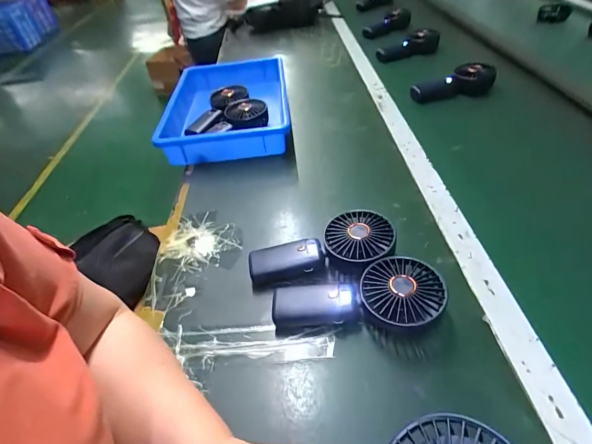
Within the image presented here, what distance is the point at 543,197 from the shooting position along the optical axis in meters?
1.040

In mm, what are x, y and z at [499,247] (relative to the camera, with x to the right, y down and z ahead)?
(679, 87, 1138)

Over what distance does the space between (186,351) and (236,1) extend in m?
1.616

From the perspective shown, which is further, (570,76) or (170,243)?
(570,76)

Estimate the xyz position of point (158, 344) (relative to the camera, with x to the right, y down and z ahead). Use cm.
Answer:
(-13.5, 12.0, 33.5)

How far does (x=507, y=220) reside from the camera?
3.585 feet

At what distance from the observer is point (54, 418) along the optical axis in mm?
183

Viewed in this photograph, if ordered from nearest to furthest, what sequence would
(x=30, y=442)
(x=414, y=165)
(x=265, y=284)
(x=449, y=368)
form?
(x=30, y=442), (x=449, y=368), (x=265, y=284), (x=414, y=165)

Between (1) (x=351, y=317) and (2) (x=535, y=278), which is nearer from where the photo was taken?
(1) (x=351, y=317)

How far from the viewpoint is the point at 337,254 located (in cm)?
41.1

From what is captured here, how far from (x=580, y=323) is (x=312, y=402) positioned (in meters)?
1.253

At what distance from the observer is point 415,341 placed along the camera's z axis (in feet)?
1.199

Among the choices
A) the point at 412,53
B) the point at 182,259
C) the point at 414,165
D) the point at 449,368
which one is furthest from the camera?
the point at 412,53

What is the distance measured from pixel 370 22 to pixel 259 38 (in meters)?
0.424

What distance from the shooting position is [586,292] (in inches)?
44.18

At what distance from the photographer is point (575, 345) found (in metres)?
1.162

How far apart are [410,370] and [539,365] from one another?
0.409 feet

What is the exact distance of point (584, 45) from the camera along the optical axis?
1.019 m

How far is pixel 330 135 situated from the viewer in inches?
30.81

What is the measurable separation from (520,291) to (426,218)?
3.095 ft

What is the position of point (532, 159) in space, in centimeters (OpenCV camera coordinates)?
(67.3, -17.8, 96.9)

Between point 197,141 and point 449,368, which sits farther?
point 197,141

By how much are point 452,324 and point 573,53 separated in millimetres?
1176
